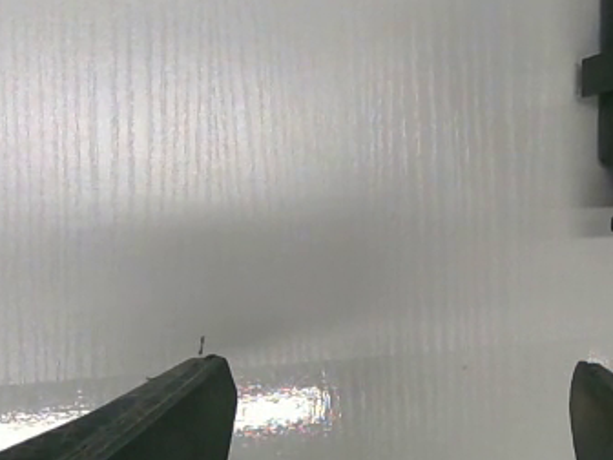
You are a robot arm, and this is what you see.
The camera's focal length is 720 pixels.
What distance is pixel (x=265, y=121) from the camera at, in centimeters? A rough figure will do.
~24 cm
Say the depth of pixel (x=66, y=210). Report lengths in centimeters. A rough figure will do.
~24 cm
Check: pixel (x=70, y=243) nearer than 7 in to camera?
no
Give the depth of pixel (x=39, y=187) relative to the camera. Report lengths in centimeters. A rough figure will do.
~24 cm
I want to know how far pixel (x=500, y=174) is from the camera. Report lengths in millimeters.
~256 mm
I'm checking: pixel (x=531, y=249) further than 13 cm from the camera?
yes
